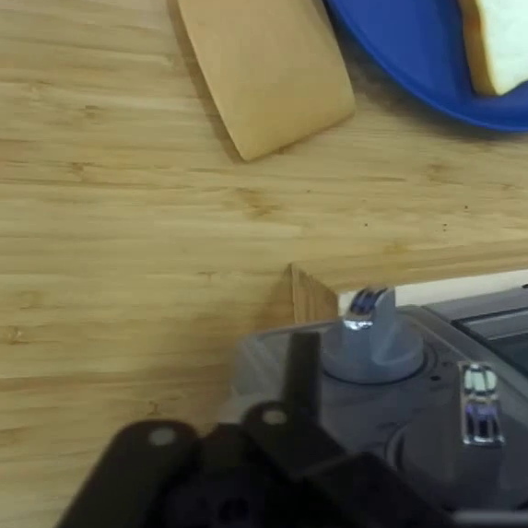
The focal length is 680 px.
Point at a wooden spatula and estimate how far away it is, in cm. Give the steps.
Pixel: (252, 6)
Edge pixels: (198, 59), (324, 12)
Size in the image = √((324 − 198)² + (59 − 12)²) = 134 px
Actual size ≈ 6.0 cm
Distance = focal length × actual size / size in the image = 680 × 6.0 / 134 = 30.4 cm
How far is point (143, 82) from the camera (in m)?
0.287
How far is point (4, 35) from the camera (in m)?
0.263
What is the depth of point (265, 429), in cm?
11.6
